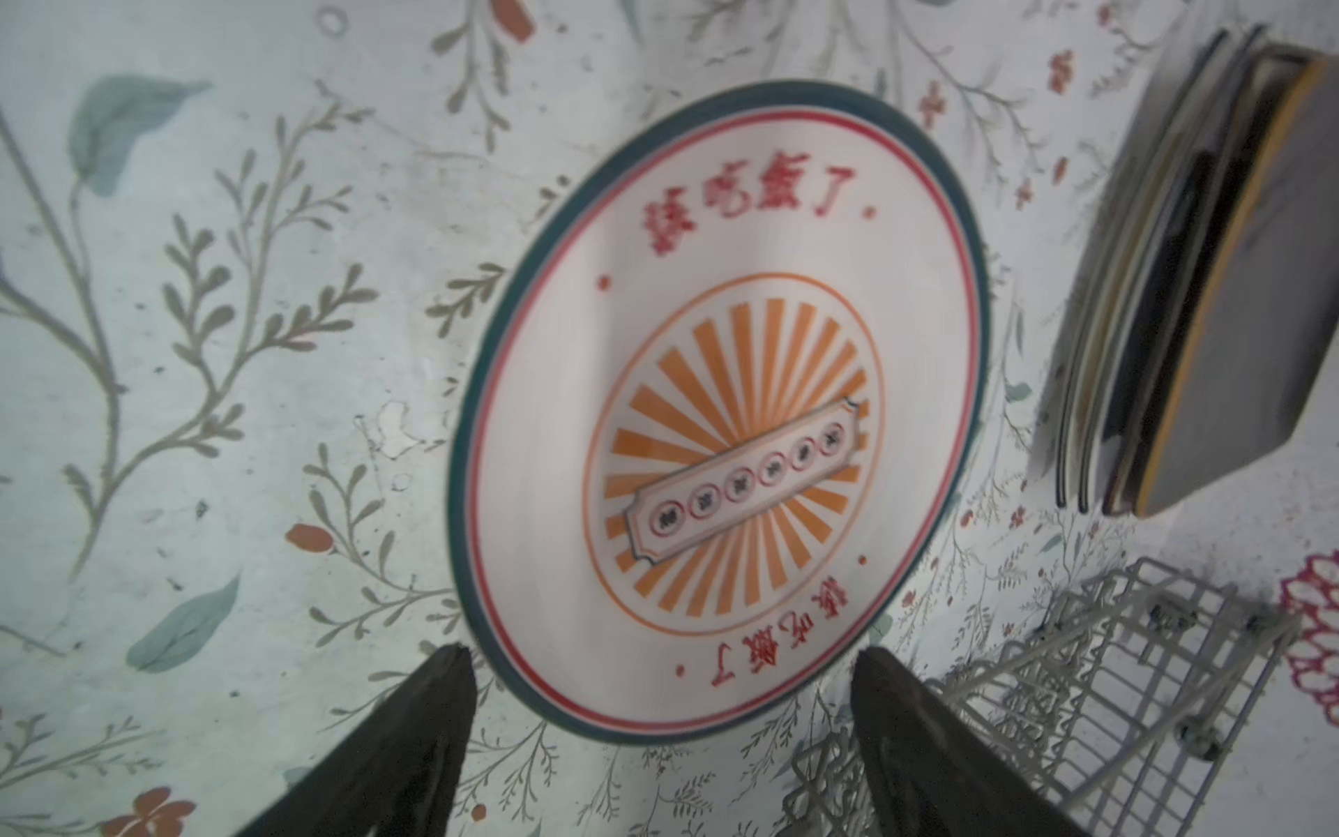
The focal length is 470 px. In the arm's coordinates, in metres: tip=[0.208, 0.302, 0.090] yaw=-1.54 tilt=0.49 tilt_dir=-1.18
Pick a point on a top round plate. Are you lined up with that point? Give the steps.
Top round plate: at (722, 396)
Going straight down, the gripper lands at: (579, 535)
Error right in the image ≈ 0.048 m
Error up in the image ≈ 0.036 m
Image right, in the arm's axes = (cos(yaw), sin(yaw)) = (cos(-1.54), sin(-1.54)) = (0.031, -1.000)
Image up, in the arm's axes = (-sin(yaw), cos(yaw)) = (1.000, 0.031)
Move = error right × image right + error up × image up = 0.048 × (0.031, -1.000) + 0.036 × (1.000, 0.031) = (0.037, -0.047) m
New position = tip + move = (0.208, 0.302) + (0.037, -0.047) = (0.245, 0.255) m
Distance to move = √(0.037² + (-0.047)²) = 0.060 m
Lined up (within 0.02 m)? 0.060 ≥ 0.02, so no
